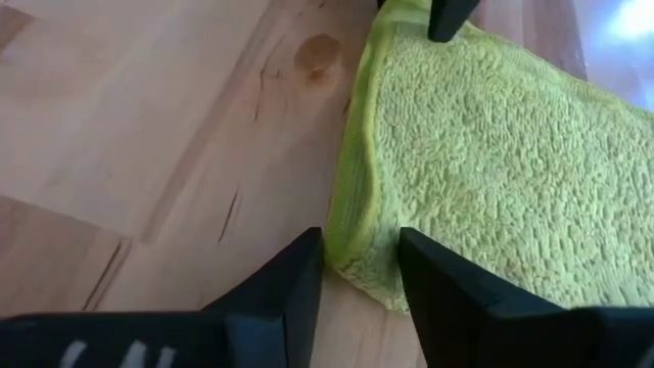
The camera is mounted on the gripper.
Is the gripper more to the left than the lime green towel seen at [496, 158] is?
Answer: Yes
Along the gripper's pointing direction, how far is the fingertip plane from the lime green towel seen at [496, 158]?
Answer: ~3.7 cm
